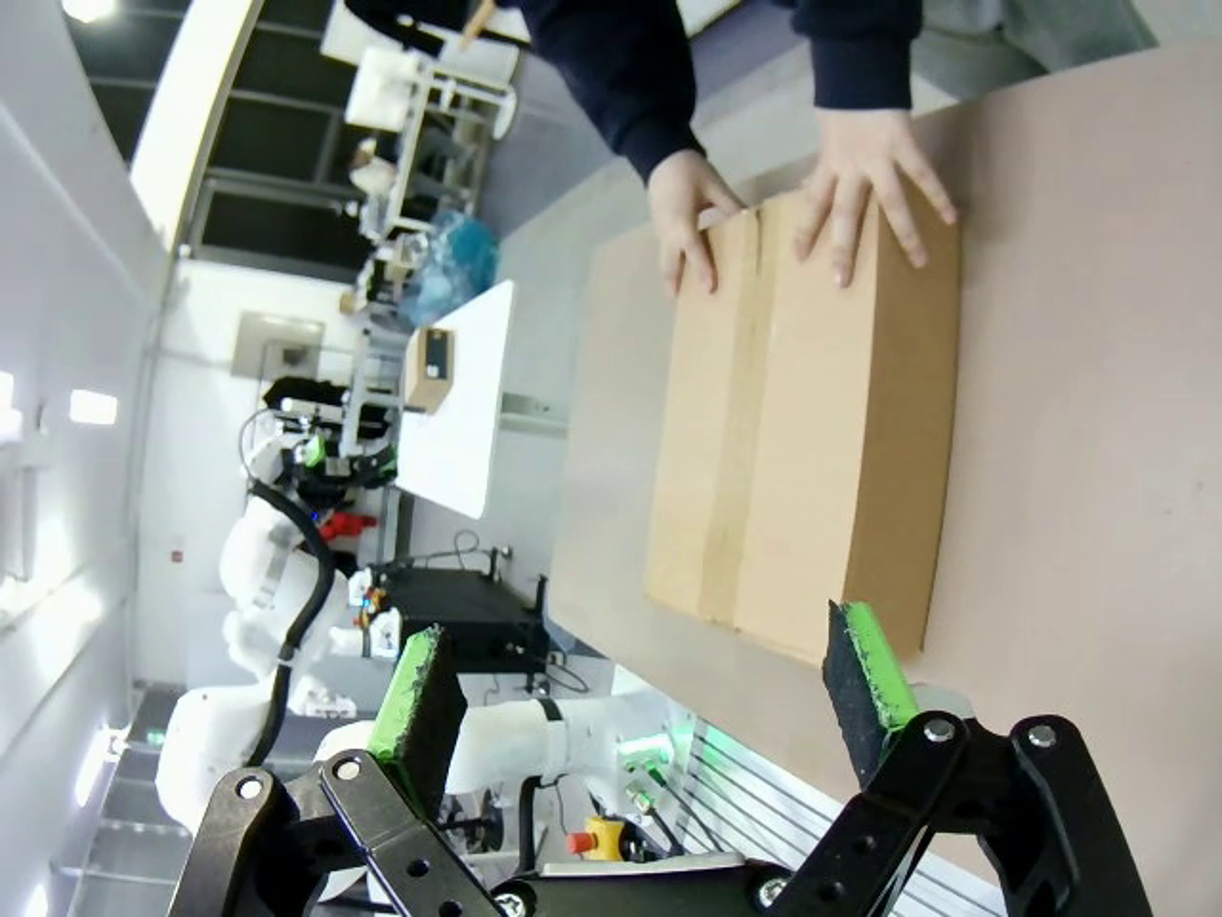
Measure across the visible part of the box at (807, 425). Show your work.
True size ≈ 28.3 cm
Endpoints: (780, 650), (828, 254)
Size in the image = √((828 - 780)² + (650 - 254)²) = 399 px
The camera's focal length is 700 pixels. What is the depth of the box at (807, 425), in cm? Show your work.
Depth = focal length · true size / size in the image = 700 · 28.3 / 399 = 49.6 cm
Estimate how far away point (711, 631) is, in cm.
71.4
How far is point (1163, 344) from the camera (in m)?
0.329
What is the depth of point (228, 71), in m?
4.040
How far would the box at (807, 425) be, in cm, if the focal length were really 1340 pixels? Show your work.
Depth = focal length · true size / size in the image = 1340 · 28.3 / 399 = 95.0 cm
